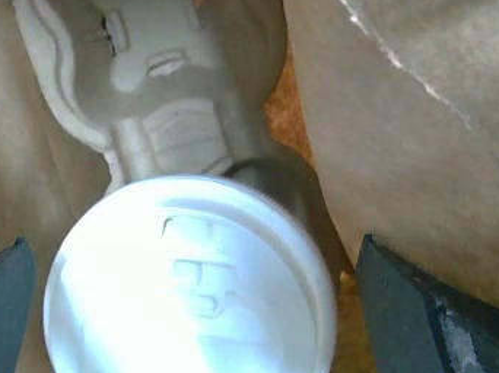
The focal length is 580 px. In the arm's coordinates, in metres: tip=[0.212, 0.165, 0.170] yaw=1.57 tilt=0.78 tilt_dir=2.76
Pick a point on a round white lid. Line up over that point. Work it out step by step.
Round white lid: pixel (191, 300)
Spot straight below the gripper: (193, 259)
Offset right in the picture: about -0.002 m
Offset up in the picture: about -0.009 m
Picture right, in the arm's axes = (cos(yaw), sin(yaw)) = (cos(1.57), sin(1.57)) = (0.001, 1.000)
Picture up, in the arm's axes = (-sin(yaw), cos(yaw)) = (-1.000, 0.001)
Move = offset right * picture right + offset up * picture up = -0.002 * (0.001, 1.000) + (-0.009) * (-1.000, 0.001) = (0.009, -0.002) m
Goal = tip + move = (0.212, 0.165) + (0.009, -0.002) = (0.221, 0.163) m
Length of the move = sqrt(0.009^2 + (-0.002)^2) = 0.009 m
Lined up already (within 0.02 m)? 0.009 < 0.02, so yes
